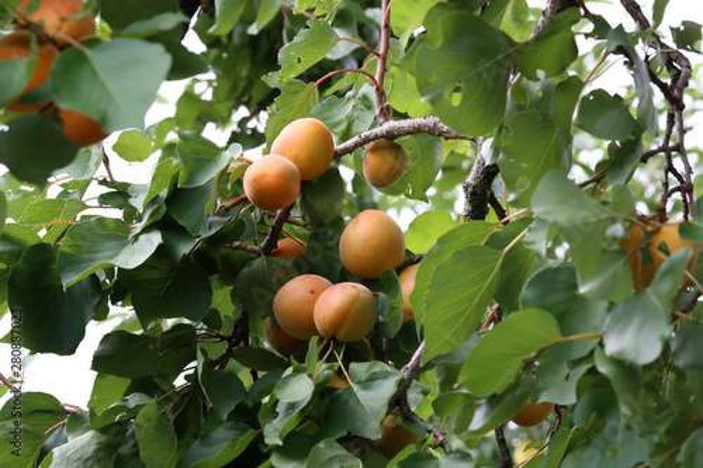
From this vantage point, how far off is the apricot cluster located at (290, 165)? A rough figure will do. about 77 centimeters
Give the 3D distance separating pixel (152, 281) and the apricot cluster located at (290, 165). A rough figure will do. about 12 centimeters
Give me the depth of pixel (152, 281). A rough figure will do. about 78 centimeters
Estimate the distance between the camera and the apricot located at (371, 243). A rough figure will do. about 81 centimeters
Need depth of pixel (418, 177) from the camera. A rough figure will do. about 90 centimeters
How far from the camera would you say pixel (572, 325) is? A rough figure will do. about 62 centimeters
Can you tell how far pixel (617, 267) is from the camera? A rough figure will do. about 59 centimeters
